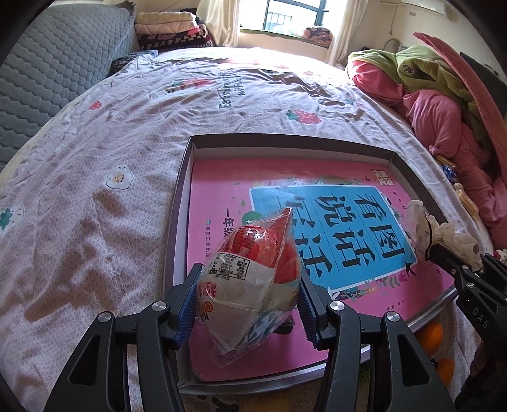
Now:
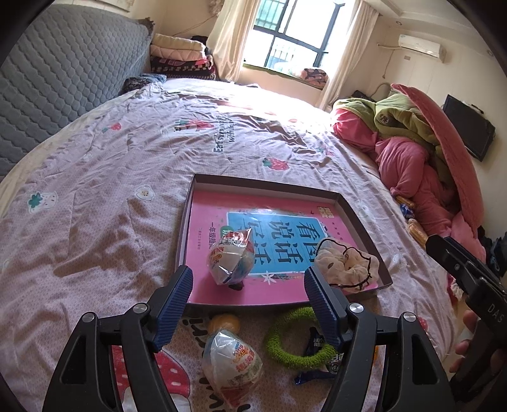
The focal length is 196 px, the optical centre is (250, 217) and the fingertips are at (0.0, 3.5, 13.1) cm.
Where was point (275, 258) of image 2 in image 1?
[337, 261]
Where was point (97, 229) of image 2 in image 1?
[60, 247]
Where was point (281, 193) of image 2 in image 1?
[322, 153]
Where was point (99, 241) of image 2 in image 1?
[58, 268]
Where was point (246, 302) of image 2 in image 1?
[296, 361]
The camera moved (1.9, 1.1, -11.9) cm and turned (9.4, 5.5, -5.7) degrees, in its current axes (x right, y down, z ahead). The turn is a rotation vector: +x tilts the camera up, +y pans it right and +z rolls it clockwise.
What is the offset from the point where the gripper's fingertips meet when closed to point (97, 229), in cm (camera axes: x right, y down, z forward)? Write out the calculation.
In image 1: (60, 247)
Lens distortion: too large to triangulate
Depth ≈ 21.2 cm
Right of the camera ≈ -21.5 cm
Down from the camera ≈ 1.7 cm
Offset = (right, down, depth) − fingertips = (-21.5, 1.7, 21.2) − (0.0, 3.5, 13.1) = (-21.5, -1.8, 8.1) cm
Between the fingers? no
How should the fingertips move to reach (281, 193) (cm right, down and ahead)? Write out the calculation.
In image 1: (322, 153)
Lens distortion: too large to triangulate
Depth ≈ 37.3 cm
Right of the camera = (x − centre x) × depth / focal length = (281 − 250) × 37.3 / 196 = 5.9 cm
Down from the camera = (y − centre y) × depth / focal length = (193 − 217) × 37.3 / 196 = -4.6 cm
Offset = (right, down, depth) − fingertips = (5.9, -4.6, 37.3) − (0.0, 3.5, 13.1) = (5.9, -8.1, 24.2) cm
Between the fingers? no
